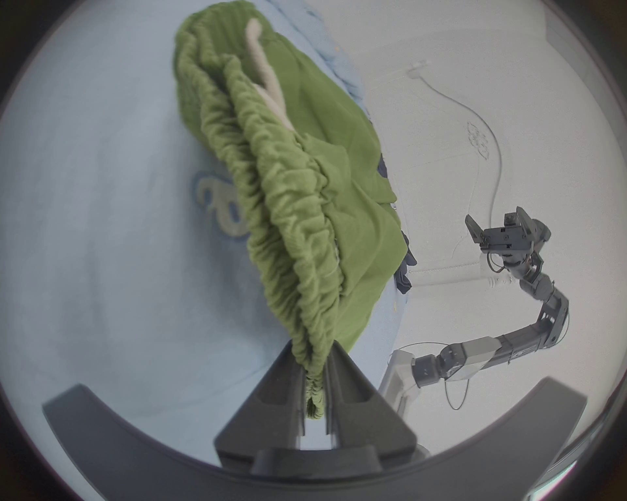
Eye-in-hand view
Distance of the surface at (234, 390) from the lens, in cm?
6.4
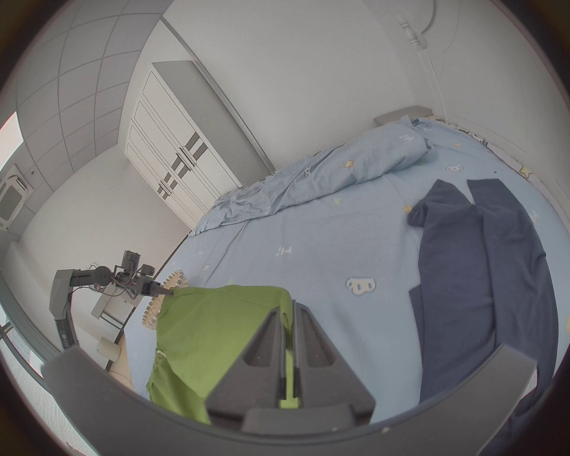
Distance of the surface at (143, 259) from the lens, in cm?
225.1
